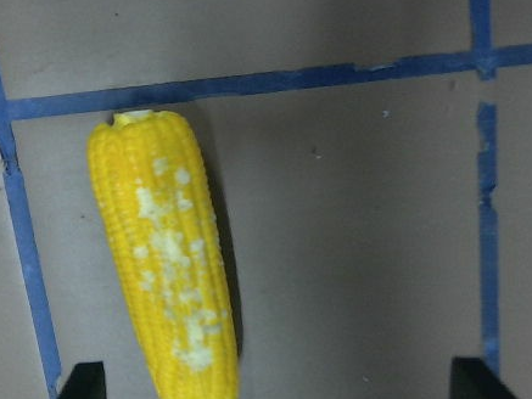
Lateral offset direction of the corn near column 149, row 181 relative to the TCP: left or right? Reply in plain English.
Left, judging by the image.
How far to go forward till I'm level with the corn? Reply in plain English.
8.1cm more.
How far above or below the gripper's pointing line does the corn sit in the in-hand camera? Reply in plain English.
Around 4.4cm up, I think.
